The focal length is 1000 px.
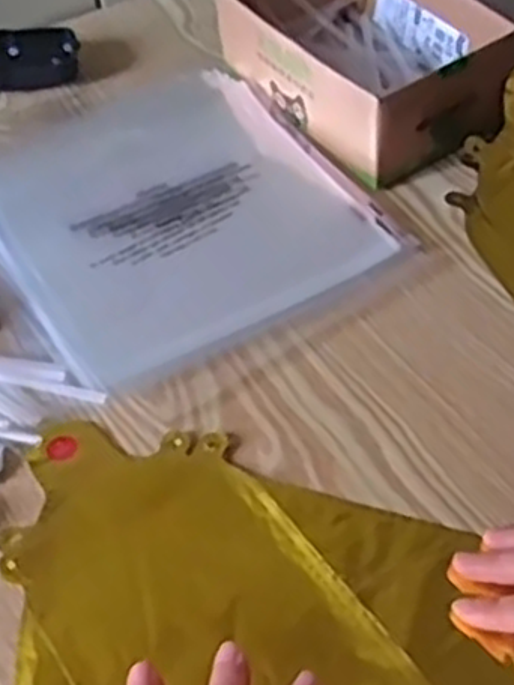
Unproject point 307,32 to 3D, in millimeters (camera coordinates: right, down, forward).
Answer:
(37, -226, 736)

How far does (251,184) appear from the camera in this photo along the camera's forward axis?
65.8 centimetres

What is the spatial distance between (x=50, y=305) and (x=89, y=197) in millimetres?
96

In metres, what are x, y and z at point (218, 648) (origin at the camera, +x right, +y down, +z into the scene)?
(-0.017, 0.134, 0.440)

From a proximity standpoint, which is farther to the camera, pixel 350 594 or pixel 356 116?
pixel 356 116

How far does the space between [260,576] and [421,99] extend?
327 mm

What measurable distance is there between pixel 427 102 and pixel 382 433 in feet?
0.77

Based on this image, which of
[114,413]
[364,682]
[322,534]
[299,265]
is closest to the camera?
[364,682]

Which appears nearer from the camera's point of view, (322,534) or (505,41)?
(322,534)

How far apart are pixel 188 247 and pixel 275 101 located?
5.69 inches

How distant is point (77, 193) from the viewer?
66.3 centimetres

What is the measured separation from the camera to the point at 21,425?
0.54 metres

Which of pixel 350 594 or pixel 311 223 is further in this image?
pixel 311 223

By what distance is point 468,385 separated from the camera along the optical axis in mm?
541

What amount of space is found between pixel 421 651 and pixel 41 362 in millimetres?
267

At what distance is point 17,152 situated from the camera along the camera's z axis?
69.5 centimetres

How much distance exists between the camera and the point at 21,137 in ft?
2.38

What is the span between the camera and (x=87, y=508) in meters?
0.50

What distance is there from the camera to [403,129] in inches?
24.80

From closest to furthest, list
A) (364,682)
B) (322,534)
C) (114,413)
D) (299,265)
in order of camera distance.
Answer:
1. (364,682)
2. (322,534)
3. (114,413)
4. (299,265)

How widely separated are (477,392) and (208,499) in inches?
6.18

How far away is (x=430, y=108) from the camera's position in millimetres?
641

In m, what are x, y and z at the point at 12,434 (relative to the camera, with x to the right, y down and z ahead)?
(-0.126, 0.048, 0.532)
